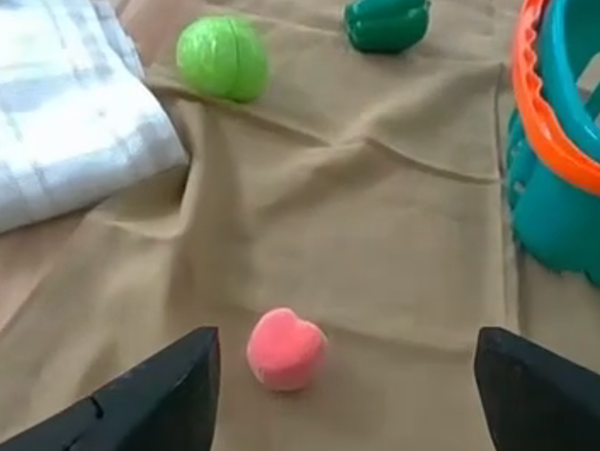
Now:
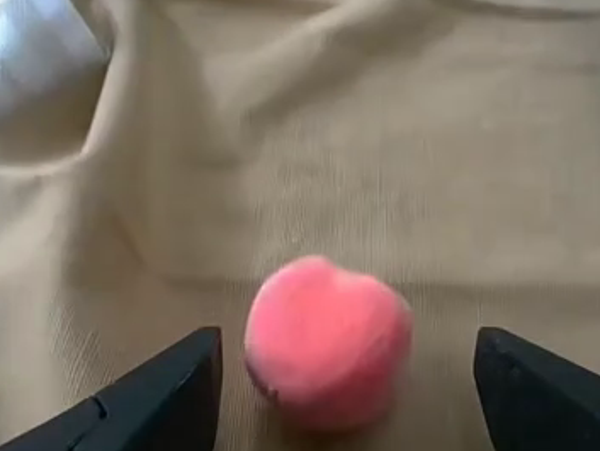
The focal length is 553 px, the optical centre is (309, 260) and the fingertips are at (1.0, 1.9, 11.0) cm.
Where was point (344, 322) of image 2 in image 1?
[295, 342]
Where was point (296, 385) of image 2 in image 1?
[270, 366]
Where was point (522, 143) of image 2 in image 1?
[410, 258]
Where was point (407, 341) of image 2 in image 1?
[322, 354]
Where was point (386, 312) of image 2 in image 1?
[315, 340]
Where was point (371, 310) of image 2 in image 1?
[308, 338]
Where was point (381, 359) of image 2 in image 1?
[309, 360]
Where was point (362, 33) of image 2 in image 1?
[335, 171]
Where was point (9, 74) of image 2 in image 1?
[136, 166]
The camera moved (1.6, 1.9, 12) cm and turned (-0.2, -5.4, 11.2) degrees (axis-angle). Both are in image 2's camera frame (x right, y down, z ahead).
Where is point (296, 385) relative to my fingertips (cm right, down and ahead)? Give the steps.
Same point in image 1: (270, 366)
Lens distortion: small
Without the rotation = (270, 366) rotated by (0.2, 5.4, -11.2) degrees = (343, 364)
Parallax in x = 343 - 296 = 47 px
Pixels from centre = 343 - 309 = 34 px
Depth = (focal length * move right - pixels from centre * move ahead) / parallax = (553 * 1.6 - 34 * 12) / 47 = (884.8 - 408) / 47 = 476.8 / 47 = 10.1 cm
Right of the camera = (x - centre x) * depth / focal length = (296 - 309) * 10.1 / 553 = -0.2 cm
Down from the camera = (y - centre y) * depth / focal length = (385 - 260) * 10.1 / 553 = 2.3 cm
Offset = (right, down, depth) - fingertips = (-0.2, 2.3, 10.1) - (1.0, 1.9, 11.0) = (-1.2, 0.4, -0.9) cm
If I closed now, would that point be between the fingertips? yes
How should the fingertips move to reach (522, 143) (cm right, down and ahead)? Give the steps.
Same point in image 1: (410, 258)
Lens distortion: small
Without the rotation = (410, 258) rotated by (0.2, 5.4, -11.2) degrees = (462, 231)
Parallax in y = 231 - 143 = 88 px
Pixels from centre = 231 - 260 = -29 px
Depth = (focal length * move down - pixels from centre * move ahead) / parallax = (553 * 1.9 - (-29) * 12) / 88 = (1050.7 - (-348)) / 88 = 1398.7 / 88 = 15.9 cm
Right of the camera = (x - centre x) * depth / focal length = (522 - 309) * 15.9 / 553 = 6.1 cm
Down from the camera = (y - centre y) * depth / focal length = (143 - 260) * 15.9 / 553 = -3.4 cm
Offset = (right, down, depth) - fingertips = (6.1, -3.4, 15.9) - (1.0, 1.9, 11.0) = (5.1, -5.3, 4.9) cm
If I closed now, would that point be between the fingertips? no
